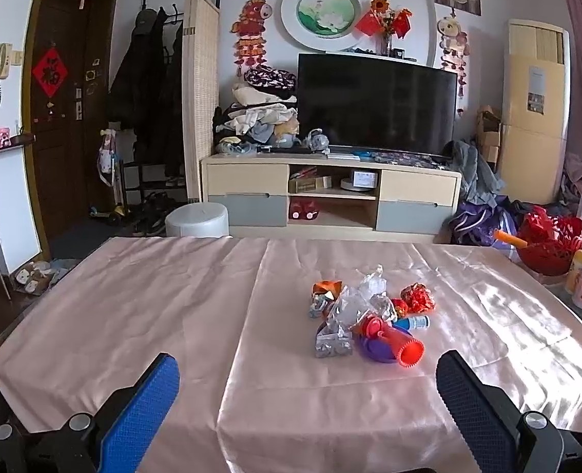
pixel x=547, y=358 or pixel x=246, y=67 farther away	Pixel x=246, y=67
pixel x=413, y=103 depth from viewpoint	1.859 m
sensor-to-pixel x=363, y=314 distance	0.382 m
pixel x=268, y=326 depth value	0.434 m
